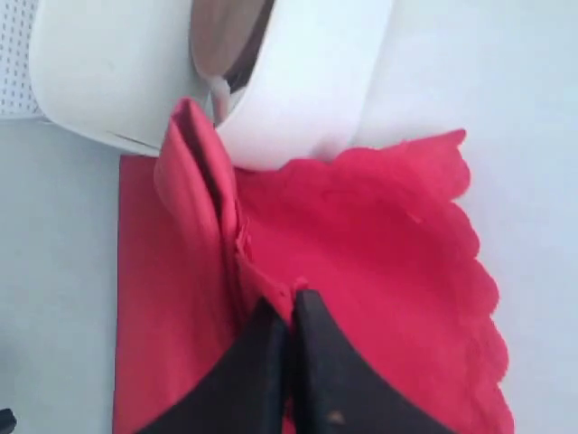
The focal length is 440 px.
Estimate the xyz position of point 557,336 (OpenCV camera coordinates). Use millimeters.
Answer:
(146, 74, 243)

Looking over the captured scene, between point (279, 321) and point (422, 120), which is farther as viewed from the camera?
point (422, 120)

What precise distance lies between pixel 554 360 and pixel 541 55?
0.170 metres

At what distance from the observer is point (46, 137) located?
51.0 cm

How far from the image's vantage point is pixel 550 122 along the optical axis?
0.252 meters

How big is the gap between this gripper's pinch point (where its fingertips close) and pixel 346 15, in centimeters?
19.7

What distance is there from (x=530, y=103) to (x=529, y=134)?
0.018m

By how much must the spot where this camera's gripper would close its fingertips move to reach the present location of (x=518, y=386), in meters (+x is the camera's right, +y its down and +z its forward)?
(0.128, 0.072, 0.129)

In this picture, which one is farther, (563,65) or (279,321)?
(563,65)

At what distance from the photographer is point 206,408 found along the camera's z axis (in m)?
0.066

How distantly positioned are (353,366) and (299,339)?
0.017m

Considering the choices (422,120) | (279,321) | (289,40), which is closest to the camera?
(279,321)

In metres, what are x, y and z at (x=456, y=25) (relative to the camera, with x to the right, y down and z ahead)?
(0.106, -0.109, 0.282)

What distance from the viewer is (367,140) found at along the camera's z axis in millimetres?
307

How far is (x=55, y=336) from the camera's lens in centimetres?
49.0

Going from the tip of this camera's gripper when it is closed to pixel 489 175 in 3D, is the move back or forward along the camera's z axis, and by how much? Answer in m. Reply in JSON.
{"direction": "forward", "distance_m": 0.147}

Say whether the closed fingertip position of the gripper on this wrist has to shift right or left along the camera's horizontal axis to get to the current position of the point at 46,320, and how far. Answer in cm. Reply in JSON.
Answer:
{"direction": "left", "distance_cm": 27.0}

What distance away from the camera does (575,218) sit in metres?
0.243

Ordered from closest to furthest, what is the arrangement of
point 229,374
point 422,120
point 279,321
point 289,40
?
point 229,374 < point 279,321 < point 289,40 < point 422,120

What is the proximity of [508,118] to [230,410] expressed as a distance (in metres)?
0.254

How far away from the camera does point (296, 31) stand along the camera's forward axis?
0.729 feet

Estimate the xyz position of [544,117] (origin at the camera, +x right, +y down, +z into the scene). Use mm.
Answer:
(145, -47, 254)

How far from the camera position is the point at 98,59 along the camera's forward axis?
318mm

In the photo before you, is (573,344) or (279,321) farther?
(573,344)

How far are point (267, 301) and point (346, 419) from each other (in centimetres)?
4.6

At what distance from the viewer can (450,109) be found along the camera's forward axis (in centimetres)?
28.1

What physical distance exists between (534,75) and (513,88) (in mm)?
12
